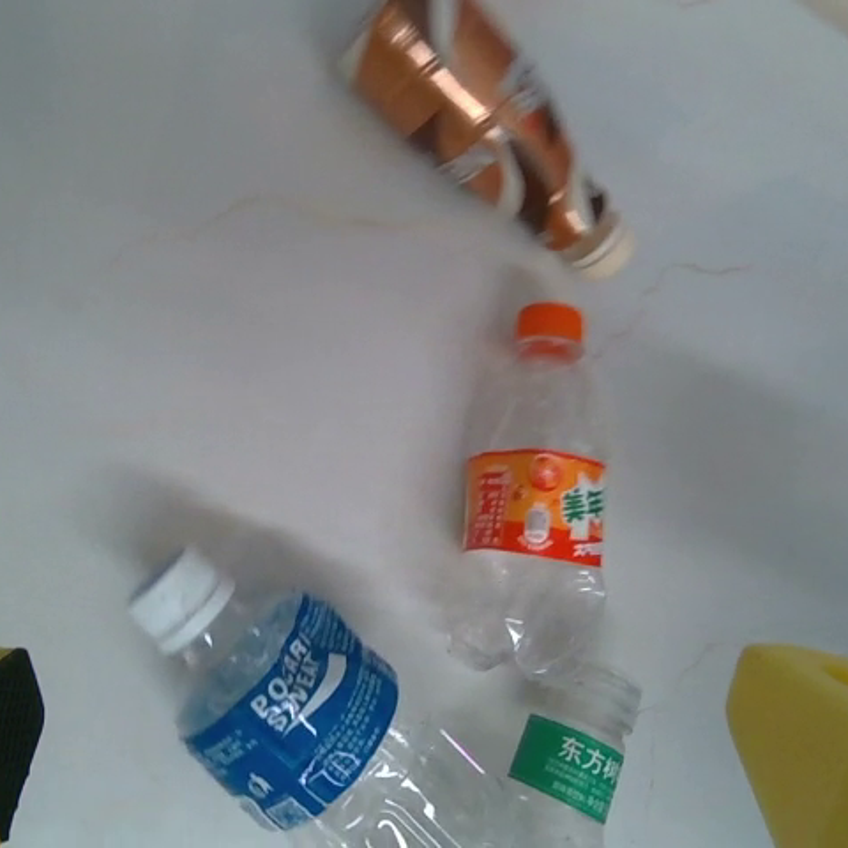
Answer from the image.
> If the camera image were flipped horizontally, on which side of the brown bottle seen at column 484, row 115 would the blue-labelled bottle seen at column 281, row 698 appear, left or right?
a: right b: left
a
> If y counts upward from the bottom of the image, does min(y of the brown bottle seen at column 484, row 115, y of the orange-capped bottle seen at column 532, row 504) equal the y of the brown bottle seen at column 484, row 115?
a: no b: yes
a
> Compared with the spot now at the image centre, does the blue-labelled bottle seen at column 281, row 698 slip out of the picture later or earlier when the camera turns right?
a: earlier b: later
a
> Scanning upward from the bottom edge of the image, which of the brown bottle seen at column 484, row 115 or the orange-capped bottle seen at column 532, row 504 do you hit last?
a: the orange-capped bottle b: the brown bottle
b
